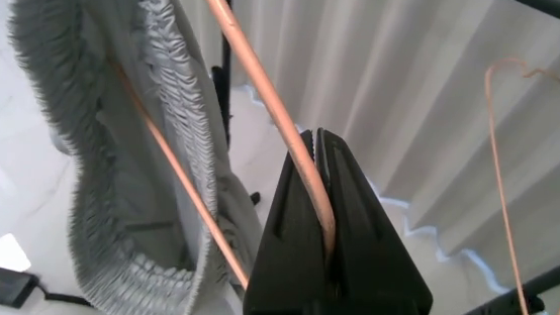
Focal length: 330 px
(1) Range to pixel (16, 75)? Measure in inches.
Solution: 64.1 in
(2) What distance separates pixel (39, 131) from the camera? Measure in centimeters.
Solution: 144.8 cm
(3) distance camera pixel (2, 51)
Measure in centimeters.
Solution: 170.9 cm
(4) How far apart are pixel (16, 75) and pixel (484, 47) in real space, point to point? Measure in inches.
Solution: 80.0 in
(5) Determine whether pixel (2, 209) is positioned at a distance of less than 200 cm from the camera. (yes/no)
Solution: Yes
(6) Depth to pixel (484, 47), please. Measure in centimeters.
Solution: 88.1 cm
